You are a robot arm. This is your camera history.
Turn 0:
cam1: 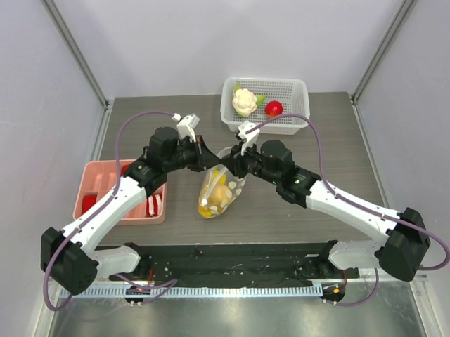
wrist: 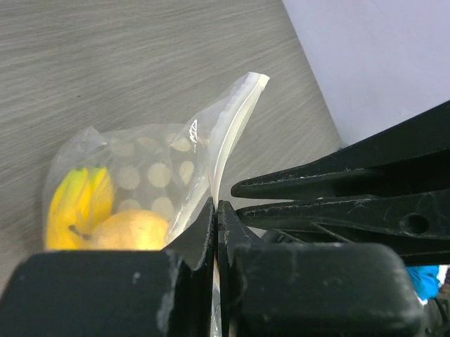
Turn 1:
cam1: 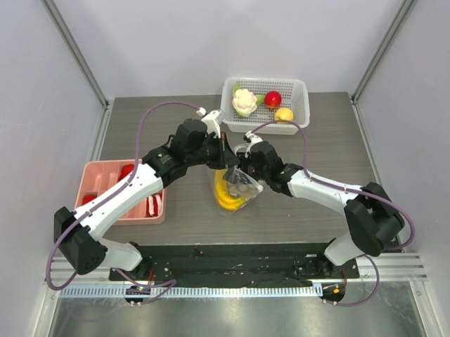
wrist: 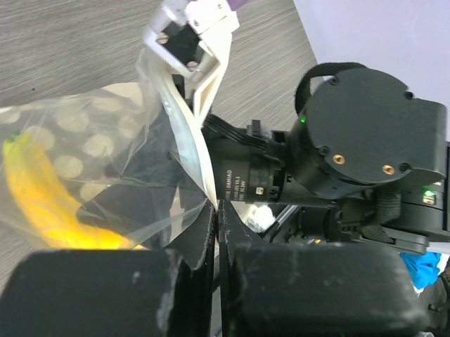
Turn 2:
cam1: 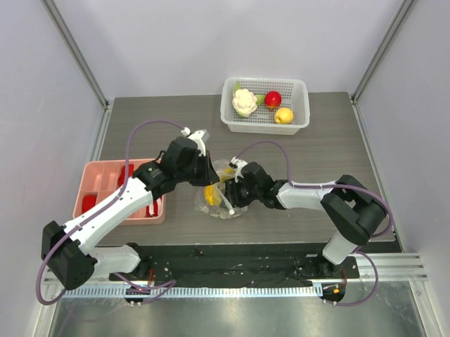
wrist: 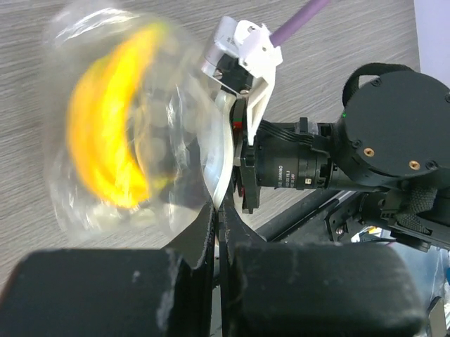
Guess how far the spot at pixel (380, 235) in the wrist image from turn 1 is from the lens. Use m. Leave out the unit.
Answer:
0.176
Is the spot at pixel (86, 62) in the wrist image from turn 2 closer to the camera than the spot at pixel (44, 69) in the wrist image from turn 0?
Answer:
yes
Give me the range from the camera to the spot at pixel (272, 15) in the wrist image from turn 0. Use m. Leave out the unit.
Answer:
0.618
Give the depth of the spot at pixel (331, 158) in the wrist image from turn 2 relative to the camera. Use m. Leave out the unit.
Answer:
0.197
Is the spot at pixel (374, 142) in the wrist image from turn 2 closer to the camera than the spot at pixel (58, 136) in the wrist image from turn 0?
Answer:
yes
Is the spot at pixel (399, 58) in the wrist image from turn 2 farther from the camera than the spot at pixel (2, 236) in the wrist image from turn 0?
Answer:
yes
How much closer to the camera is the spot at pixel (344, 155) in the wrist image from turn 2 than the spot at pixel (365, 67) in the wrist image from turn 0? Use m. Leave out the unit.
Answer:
0.470
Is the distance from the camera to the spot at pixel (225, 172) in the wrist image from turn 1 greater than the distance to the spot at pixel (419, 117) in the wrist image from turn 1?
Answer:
yes
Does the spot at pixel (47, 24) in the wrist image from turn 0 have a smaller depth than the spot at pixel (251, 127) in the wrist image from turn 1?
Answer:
no
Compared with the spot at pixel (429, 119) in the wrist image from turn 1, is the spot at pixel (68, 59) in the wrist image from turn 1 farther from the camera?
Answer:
yes
